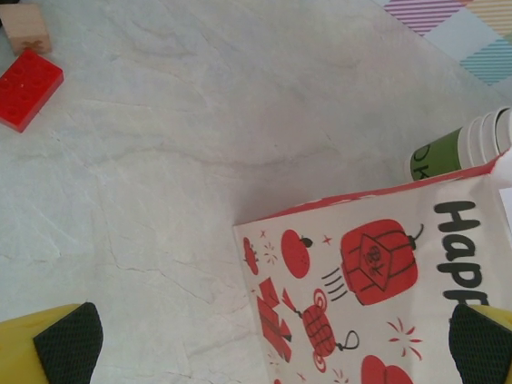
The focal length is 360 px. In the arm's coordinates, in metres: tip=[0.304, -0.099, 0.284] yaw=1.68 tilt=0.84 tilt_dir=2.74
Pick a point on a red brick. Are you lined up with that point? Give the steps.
Red brick: pixel (23, 89)
Spot straight below the gripper: (133, 296)
Gap right in the image ≈ -0.105 m
Gap up in the image ≈ 0.168 m
Image right, in the arm's axes = (cos(yaw), sin(yaw)) = (cos(1.68), sin(1.68)) = (-0.109, 0.994)
Image up, in the arm's axes = (-sin(yaw), cos(yaw)) = (-0.994, -0.109)
Move = gap right × image right + gap up × image up = -0.105 × (-0.109, 0.994) + 0.168 × (-0.994, -0.109) = (-0.156, -0.123) m
Goal = tip + move = (0.304, -0.099) + (-0.156, -0.123) = (0.148, -0.222) m
Distance to move = √((-0.156)² + (-0.123)²) = 0.199 m
Lined up (within 0.02 m)? 0.199 ≥ 0.02, so no
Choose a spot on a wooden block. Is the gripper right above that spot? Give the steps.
Wooden block: pixel (24, 26)
Spot straight below the gripper: (133, 296)
Gap right in the image ≈ -0.110 m
Gap up in the image ≈ 0.218 m
Image right, in the arm's axes = (cos(yaw), sin(yaw)) = (cos(1.68), sin(1.68)) = (-0.109, 0.994)
Image up, in the arm's axes = (-sin(yaw), cos(yaw)) = (-0.994, -0.109)
Move = gap right × image right + gap up × image up = -0.110 × (-0.109, 0.994) + 0.218 × (-0.994, -0.109) = (-0.205, -0.133) m
Goal = tip + move = (0.304, -0.099) + (-0.205, -0.133) = (0.099, -0.232) m
Distance to move = √((-0.205)² + (-0.133)²) = 0.244 m
Lined up (within 0.02 m)? 0.244 ≥ 0.02, so no
